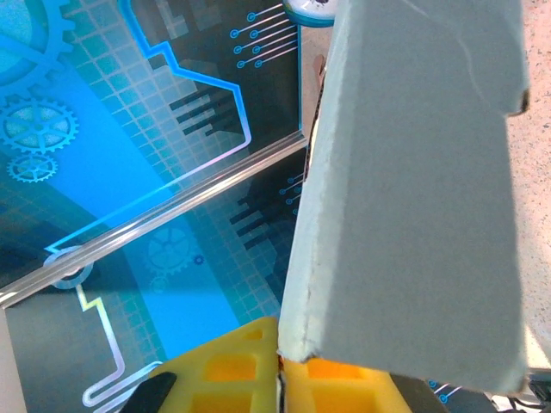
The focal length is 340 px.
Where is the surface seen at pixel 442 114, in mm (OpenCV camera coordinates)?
(34, -20, 68)

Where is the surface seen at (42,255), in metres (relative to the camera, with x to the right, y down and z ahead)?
(-0.603, 0.118, 0.858)

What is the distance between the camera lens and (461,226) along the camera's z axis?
6.2 cm

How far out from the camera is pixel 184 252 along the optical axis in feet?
3.02

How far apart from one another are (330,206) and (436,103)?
0.03 meters

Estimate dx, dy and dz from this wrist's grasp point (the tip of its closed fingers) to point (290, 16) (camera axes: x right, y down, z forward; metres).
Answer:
(0.018, -0.306, 0.377)

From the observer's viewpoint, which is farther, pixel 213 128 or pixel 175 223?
pixel 175 223

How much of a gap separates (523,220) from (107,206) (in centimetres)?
84.5

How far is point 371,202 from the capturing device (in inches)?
2.42

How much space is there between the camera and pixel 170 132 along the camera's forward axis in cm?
75.2

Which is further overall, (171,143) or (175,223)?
(175,223)

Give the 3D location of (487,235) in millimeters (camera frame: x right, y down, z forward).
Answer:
(39, 5, 62)

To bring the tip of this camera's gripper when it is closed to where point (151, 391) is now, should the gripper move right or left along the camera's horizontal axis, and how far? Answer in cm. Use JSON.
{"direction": "left", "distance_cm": 2.3}

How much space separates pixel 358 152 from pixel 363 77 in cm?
1.7

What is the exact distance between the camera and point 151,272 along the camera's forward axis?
903 mm

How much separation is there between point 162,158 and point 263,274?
0.38 metres

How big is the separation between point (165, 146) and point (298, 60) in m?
0.36

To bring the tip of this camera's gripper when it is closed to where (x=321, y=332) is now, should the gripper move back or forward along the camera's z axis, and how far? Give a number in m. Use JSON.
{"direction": "back", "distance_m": 0.038}

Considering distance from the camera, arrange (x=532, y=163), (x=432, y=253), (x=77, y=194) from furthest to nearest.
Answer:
(x=77, y=194) > (x=532, y=163) > (x=432, y=253)

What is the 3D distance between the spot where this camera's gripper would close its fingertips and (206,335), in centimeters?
80.5

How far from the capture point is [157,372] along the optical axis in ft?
0.21

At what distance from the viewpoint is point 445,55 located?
0.07 m

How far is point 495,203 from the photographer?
2.53 inches

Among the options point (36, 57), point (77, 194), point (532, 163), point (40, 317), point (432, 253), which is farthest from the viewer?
point (40, 317)

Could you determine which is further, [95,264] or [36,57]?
[95,264]

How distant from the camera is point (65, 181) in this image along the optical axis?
27.86 inches

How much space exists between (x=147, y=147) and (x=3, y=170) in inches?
10.45
